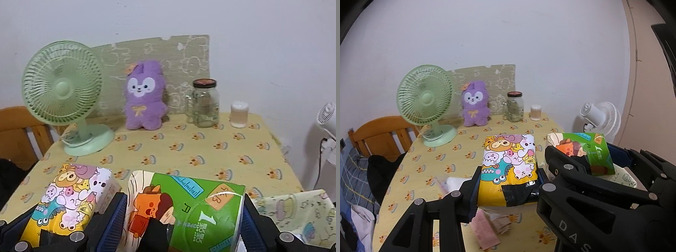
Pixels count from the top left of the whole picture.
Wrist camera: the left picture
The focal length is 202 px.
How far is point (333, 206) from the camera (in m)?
0.202
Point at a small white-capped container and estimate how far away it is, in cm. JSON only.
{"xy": [238, 114], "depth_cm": 59.2}
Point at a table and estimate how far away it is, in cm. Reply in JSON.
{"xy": [247, 148], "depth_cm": 51.0}
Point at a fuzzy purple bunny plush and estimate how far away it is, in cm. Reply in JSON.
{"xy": [145, 97], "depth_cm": 59.2}
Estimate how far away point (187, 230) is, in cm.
9.0
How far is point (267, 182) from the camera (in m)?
0.396
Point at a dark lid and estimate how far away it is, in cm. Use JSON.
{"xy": [204, 84], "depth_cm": 55.6}
